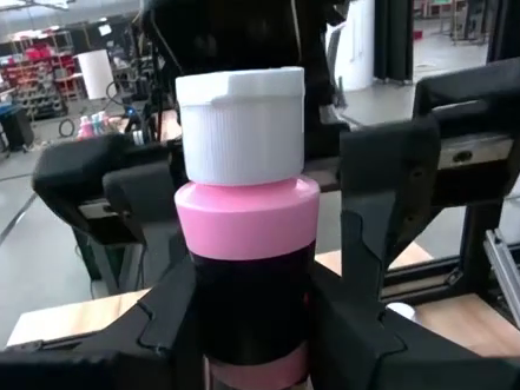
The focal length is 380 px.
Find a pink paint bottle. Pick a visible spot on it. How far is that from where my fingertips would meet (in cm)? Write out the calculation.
Where the fingertips would meet: at (252, 282), depth ≈ 11.0 cm
Pink paint bottle: at (247, 224), depth ≈ 7.5 cm
Ahead = object depth - fingertip depth = 7.5 - 11.0 = -3.5 cm
Right of the fingertips ≈ -0.4 cm
Down from the fingertips ≈ -1.7 cm
Distance = √(ahead² + right² + down²) = √((-3.5)² + (-0.4)² + (-1.7)²) = 3.9 cm
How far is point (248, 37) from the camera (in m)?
0.132
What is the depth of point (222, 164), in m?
0.074
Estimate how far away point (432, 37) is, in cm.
502.2
